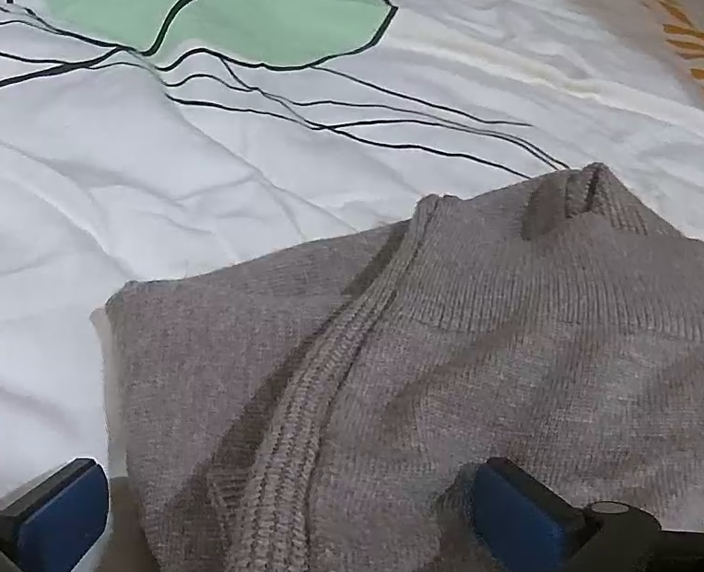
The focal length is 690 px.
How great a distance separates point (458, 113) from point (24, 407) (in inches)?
9.56

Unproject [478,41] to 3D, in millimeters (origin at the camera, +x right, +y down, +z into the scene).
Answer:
(79, -150, 400)

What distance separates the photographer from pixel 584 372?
148 millimetres

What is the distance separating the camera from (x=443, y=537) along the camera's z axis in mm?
122

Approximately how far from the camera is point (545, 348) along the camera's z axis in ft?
0.500

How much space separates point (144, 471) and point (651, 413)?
11.1 cm

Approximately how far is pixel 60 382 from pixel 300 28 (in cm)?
26.1

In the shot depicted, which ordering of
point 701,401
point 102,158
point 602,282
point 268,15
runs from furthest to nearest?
point 268,15, point 102,158, point 602,282, point 701,401

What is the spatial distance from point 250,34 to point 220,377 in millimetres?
230

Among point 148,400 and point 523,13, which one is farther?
point 523,13

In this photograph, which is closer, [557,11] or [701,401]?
[701,401]

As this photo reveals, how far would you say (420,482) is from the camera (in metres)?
0.129

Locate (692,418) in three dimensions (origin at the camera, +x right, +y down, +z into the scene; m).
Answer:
(0.077, 0.029, 0.138)

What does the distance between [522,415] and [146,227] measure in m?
0.125

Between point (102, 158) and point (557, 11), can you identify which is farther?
point (557, 11)

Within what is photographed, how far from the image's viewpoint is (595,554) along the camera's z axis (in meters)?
0.081

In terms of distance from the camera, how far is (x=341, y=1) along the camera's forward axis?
1.291 feet

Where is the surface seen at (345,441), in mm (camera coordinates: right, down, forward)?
(-1, 31, 134)

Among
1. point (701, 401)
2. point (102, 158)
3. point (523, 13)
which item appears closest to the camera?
point (701, 401)

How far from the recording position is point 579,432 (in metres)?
0.138

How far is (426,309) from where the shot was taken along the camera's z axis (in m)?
0.160

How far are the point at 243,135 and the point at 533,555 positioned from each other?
0.198m

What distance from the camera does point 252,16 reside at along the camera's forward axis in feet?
1.133
